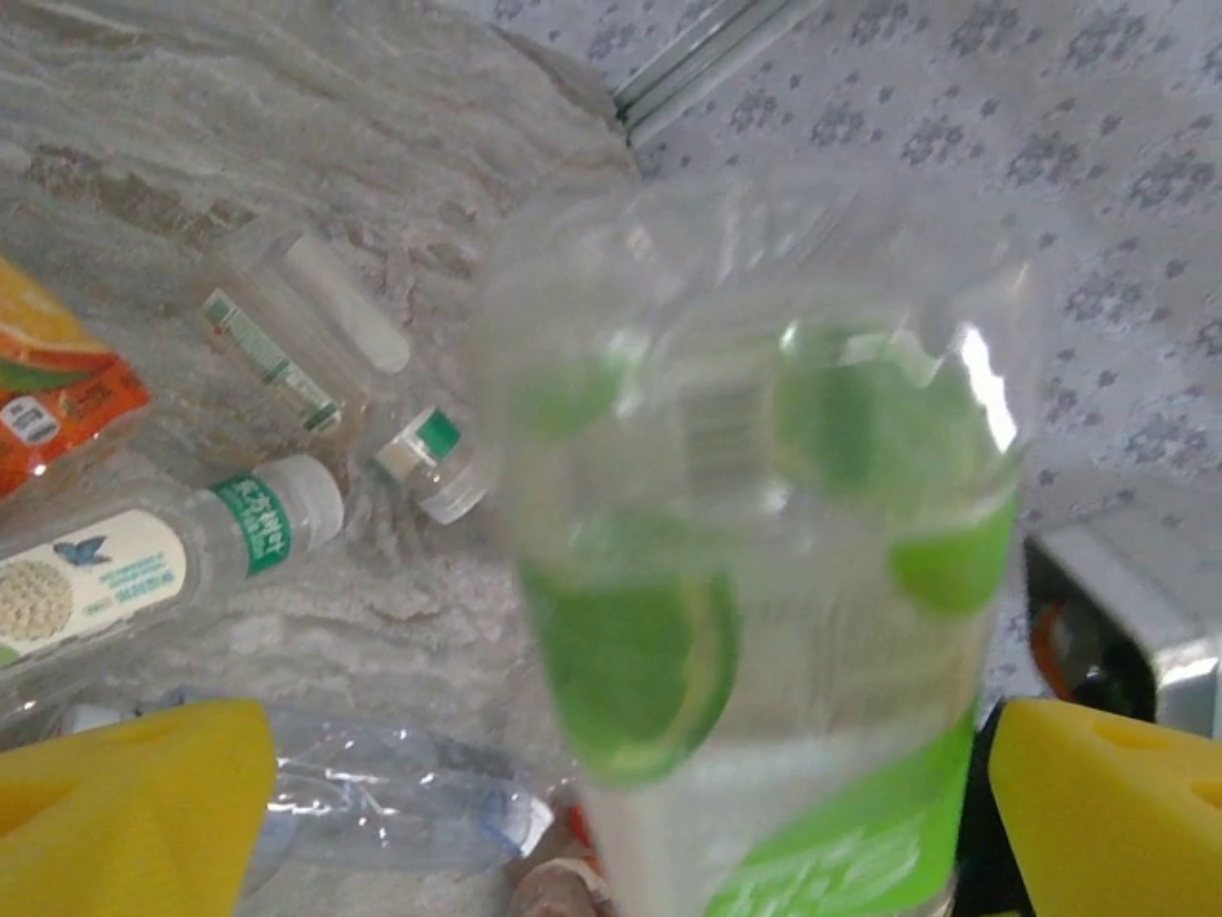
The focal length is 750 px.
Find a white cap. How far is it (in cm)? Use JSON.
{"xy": [298, 478], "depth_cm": 30.7}
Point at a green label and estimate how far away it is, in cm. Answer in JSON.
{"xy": [252, 501], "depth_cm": 28.9}
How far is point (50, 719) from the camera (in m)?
0.253
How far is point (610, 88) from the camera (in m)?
0.739
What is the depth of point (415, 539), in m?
0.393
